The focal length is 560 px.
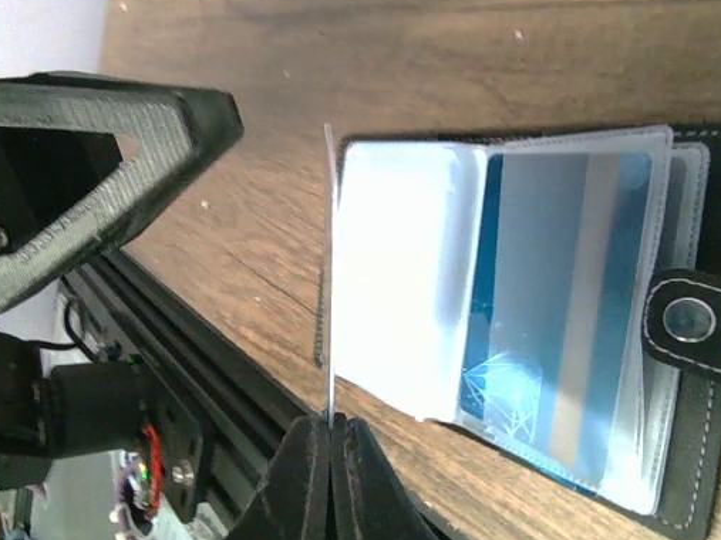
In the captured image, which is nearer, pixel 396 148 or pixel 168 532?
pixel 396 148

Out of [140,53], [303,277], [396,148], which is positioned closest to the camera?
[396,148]

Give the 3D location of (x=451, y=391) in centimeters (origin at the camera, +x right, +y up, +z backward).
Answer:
(3.0, -4.1, -19.1)

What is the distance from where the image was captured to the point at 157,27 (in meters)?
0.418

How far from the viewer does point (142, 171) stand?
14.0 centimetres

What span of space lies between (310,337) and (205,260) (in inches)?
4.63

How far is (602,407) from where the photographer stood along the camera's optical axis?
0.151m

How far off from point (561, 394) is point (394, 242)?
0.078 metres

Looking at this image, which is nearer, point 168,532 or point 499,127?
point 499,127

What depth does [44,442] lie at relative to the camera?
0.328 metres

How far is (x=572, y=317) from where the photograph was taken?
0.158m

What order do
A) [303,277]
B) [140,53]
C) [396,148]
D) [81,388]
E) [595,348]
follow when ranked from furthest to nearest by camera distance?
[140,53]
[81,388]
[303,277]
[396,148]
[595,348]

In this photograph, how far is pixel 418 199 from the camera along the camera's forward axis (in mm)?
198

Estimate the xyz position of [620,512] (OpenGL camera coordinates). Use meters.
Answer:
(0.071, -0.066, -0.157)

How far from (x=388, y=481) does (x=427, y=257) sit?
13.0 centimetres

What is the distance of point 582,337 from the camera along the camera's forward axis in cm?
15.6

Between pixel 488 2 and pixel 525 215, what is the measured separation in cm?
8.0

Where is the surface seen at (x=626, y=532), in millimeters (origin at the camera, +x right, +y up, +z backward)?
(73, -72, -158)

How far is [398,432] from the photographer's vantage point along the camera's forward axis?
0.221 meters

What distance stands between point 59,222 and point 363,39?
156 mm

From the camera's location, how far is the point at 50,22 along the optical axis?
538 millimetres

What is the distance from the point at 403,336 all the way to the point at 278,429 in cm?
11.7

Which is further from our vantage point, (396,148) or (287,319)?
(287,319)
